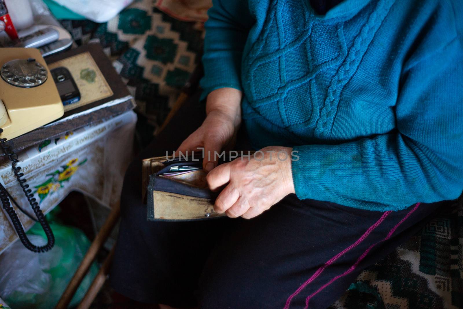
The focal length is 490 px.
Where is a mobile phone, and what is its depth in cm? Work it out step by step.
Location: (38, 38)
Opposite edges: (14, 45), (59, 32)
Size in the image = sqrt((59 - 14)**2 + (45 - 32)**2) = 47 px
Actual size ~ 8.6 cm
Distance from the camera = focal length * actual size / size in the image = 490 * 8.6 / 47 = 89.7 cm
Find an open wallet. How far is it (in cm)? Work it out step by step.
Location: (177, 189)
Opposite edges: (141, 170), (224, 215)
Size in the image = sqrt((224 - 141)**2 + (215 - 170)**2) = 94 px
Actual size ~ 13.8 cm
Distance from the camera = focal length * actual size / size in the image = 490 * 13.8 / 94 = 71.9 cm
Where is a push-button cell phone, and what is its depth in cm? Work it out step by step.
Location: (66, 85)
Opposite edges: (57, 67), (73, 102)
Size in the image = sqrt((73 - 57)**2 + (102 - 67)**2) = 38 px
Actual size ~ 6.5 cm
Distance from the camera = focal length * actual size / size in the image = 490 * 6.5 / 38 = 83.8 cm
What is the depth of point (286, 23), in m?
0.737
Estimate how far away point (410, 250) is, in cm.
80.1
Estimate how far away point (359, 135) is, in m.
0.721
